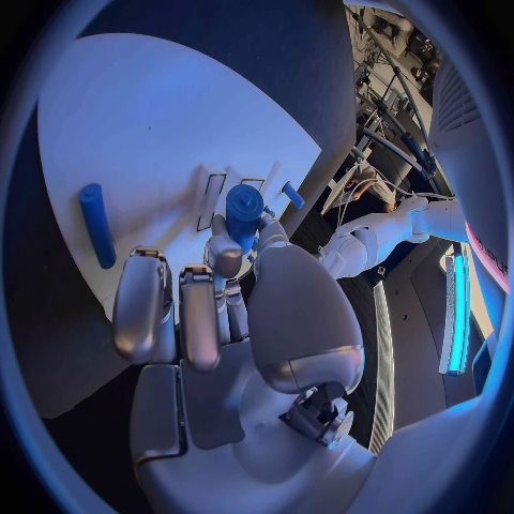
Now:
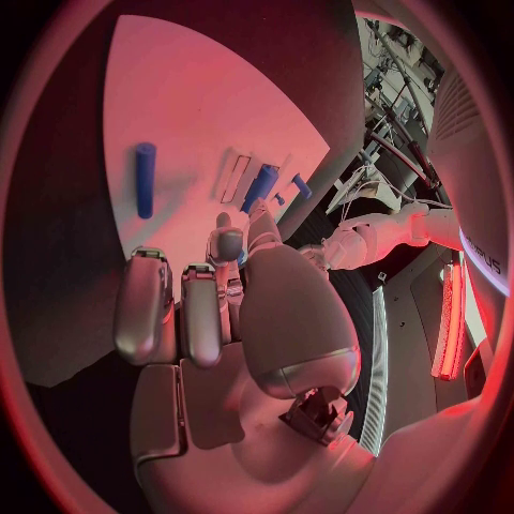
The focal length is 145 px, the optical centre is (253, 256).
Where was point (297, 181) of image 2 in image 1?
[287, 190]
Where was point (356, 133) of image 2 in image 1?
[348, 130]
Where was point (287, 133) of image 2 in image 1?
[271, 139]
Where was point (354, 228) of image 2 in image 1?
[353, 233]
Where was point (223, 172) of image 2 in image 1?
[195, 197]
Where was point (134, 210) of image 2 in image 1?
[95, 259]
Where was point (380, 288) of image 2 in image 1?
[380, 282]
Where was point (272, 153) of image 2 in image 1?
[255, 165]
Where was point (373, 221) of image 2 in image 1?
[372, 222]
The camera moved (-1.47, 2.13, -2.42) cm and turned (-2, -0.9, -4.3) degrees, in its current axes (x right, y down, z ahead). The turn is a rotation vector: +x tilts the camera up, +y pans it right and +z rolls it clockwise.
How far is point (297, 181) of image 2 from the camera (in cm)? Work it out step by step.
In image 1: (287, 190)
Lens distortion: too large to triangulate
Depth by eye ≈ 25.4 cm
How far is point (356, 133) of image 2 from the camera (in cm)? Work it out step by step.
In image 1: (348, 130)
Lens distortion: too large to triangulate
Depth by eye ≈ 31.7 cm
